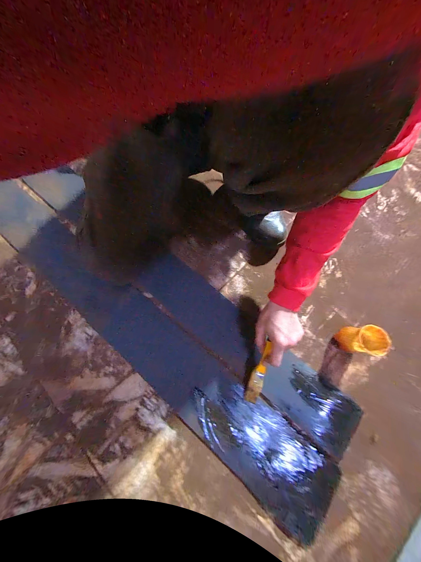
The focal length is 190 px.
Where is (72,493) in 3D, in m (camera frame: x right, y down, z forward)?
(-0.256, 0.395, 0.346)

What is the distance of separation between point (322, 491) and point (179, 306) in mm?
467

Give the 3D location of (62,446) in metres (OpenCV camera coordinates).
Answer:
(-0.291, 0.325, 0.367)

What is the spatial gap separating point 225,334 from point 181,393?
6.21 inches

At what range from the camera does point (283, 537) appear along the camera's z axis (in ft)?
1.114

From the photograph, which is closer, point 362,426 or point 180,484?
point 180,484

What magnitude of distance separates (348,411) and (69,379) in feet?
1.983

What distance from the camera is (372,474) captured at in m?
0.373

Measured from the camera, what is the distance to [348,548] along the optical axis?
0.337 m

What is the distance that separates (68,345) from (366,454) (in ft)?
2.209

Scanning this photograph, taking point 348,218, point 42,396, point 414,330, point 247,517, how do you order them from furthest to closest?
1. point 414,330
2. point 42,396
3. point 247,517
4. point 348,218

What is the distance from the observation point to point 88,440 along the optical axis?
37.1cm

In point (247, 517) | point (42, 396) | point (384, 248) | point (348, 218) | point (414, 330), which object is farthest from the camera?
point (384, 248)

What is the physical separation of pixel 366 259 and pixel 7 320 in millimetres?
930

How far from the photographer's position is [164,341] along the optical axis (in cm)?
44.1

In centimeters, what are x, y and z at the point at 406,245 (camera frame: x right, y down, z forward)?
(56.8, -10.3, 53.9)

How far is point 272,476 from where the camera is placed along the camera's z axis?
1.206 ft

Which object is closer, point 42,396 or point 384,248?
point 42,396

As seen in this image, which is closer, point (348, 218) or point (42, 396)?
point (348, 218)

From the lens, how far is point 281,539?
1.114ft

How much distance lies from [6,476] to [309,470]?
574 mm

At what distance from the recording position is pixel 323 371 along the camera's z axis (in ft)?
1.397

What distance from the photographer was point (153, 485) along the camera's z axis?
0.351 m
